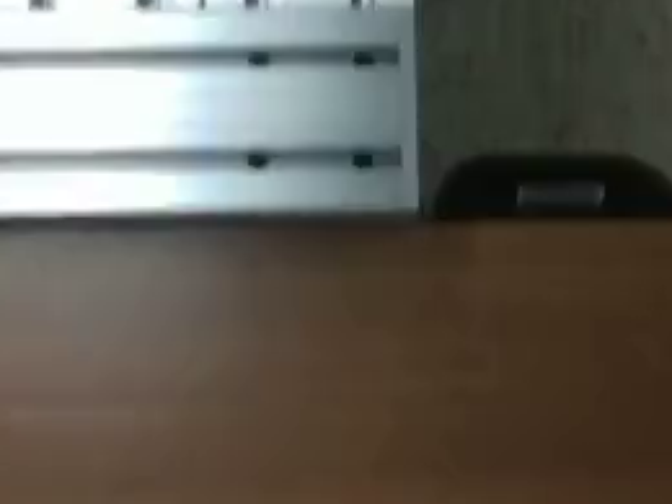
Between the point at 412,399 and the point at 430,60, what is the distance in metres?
0.765

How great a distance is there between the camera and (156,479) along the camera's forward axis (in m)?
0.495

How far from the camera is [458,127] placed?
1.231 m

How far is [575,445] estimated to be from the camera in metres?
0.494

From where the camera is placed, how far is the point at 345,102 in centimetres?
44.2

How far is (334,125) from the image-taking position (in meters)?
0.442

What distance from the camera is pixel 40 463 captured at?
495 millimetres

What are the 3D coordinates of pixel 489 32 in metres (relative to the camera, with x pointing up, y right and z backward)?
(0.173, 0.121, -1.231)

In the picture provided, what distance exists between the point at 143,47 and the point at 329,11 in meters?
0.053

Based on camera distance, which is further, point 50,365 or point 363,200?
point 50,365

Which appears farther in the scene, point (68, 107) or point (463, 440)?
point (463, 440)

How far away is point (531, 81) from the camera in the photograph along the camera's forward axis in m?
1.231

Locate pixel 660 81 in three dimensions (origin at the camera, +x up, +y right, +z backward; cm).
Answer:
(13.4, 25.4, -123.0)

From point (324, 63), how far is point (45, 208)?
0.088 m

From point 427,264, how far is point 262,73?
0.298 feet

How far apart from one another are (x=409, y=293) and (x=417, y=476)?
0.056 meters

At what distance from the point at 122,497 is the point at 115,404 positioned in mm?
28

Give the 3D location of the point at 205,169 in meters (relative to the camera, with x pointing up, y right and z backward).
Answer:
(0.023, -0.037, -0.446)

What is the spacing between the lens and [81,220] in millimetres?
495

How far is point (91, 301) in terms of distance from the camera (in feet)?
1.626
